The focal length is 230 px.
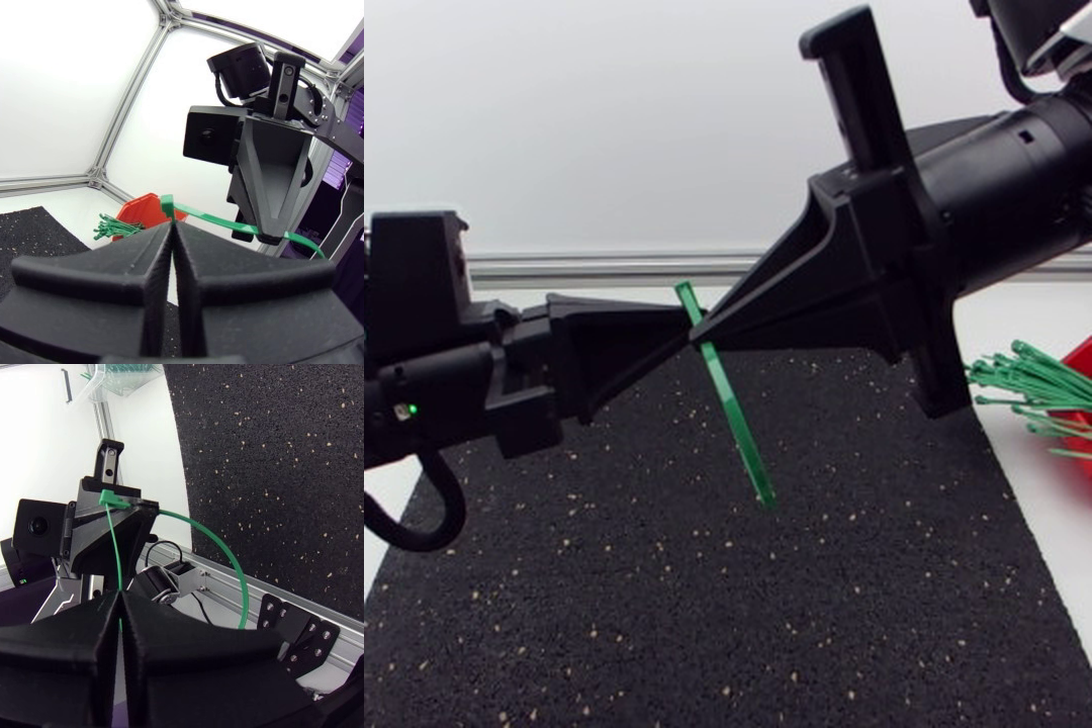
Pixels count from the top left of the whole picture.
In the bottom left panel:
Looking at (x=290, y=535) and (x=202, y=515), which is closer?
(x=290, y=535)

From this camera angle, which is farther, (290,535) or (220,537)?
(220,537)

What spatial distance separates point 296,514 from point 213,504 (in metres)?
0.179

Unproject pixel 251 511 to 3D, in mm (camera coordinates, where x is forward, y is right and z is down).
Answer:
(387, 123, -58)

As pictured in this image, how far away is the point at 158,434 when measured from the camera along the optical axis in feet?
1.709

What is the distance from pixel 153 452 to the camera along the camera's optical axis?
56.7 cm

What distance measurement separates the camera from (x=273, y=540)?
36.9cm

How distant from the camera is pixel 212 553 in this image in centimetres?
50.3

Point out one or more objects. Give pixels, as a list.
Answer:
- transparent bin (116, 379)
- green cable tie (109, 499)

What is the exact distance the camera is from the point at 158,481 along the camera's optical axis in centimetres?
59.5

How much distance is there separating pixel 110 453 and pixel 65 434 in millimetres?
619

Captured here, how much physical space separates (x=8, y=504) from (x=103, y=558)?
2.135 feet

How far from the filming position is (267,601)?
37.6 cm

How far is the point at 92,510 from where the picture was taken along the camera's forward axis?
5.12 inches

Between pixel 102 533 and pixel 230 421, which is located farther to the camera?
pixel 230 421

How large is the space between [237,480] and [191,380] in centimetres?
21.1

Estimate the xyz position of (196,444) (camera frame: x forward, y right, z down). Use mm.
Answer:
(426, 37, -198)

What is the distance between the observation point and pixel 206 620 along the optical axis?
609 millimetres
